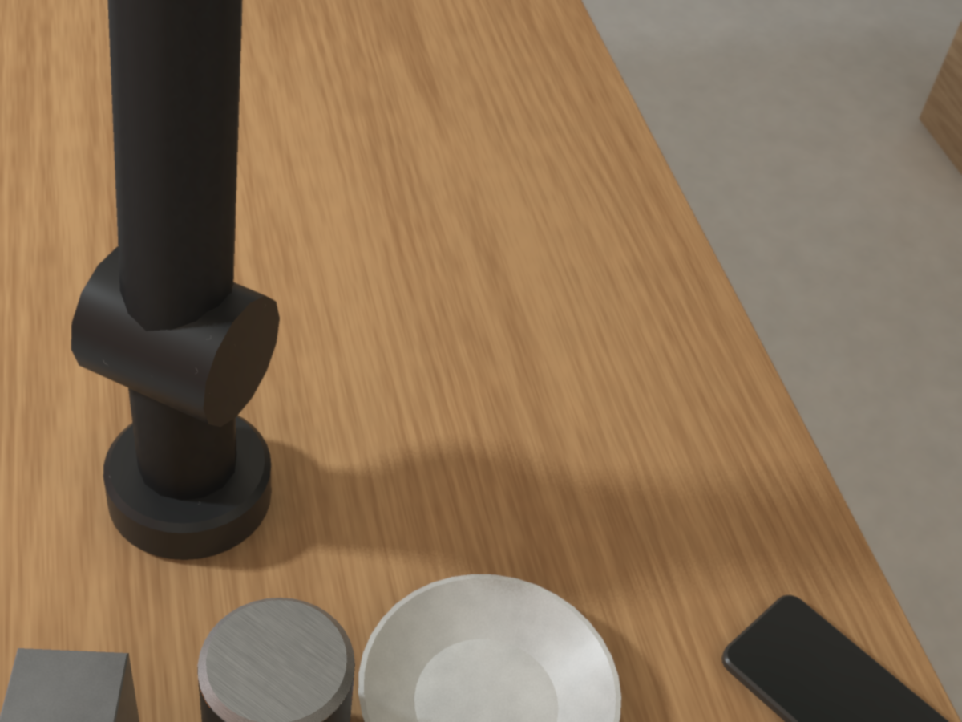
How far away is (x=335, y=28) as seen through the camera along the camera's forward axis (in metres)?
1.187

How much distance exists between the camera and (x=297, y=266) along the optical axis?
965mm

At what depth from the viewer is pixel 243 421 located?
0.812 m

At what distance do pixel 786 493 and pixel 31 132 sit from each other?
0.645 meters

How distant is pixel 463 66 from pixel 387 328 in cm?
34.2

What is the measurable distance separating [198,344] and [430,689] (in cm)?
23.6

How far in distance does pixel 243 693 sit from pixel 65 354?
362 millimetres

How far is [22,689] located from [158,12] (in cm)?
32.7

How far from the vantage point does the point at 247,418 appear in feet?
2.819

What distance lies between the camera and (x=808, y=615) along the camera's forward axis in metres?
0.792

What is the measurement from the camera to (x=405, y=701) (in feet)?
2.373

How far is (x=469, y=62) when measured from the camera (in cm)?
117.3

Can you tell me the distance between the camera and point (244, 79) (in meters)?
1.118

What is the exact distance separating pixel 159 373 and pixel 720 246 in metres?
1.938

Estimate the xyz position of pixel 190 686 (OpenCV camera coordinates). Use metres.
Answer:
(-0.161, 0.180, 0.723)

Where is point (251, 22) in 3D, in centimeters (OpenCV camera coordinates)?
(-20.8, -30.6, 117.8)

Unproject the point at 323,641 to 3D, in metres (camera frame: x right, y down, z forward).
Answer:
(-0.076, 0.135, 0.626)

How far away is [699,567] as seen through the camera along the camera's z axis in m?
0.818
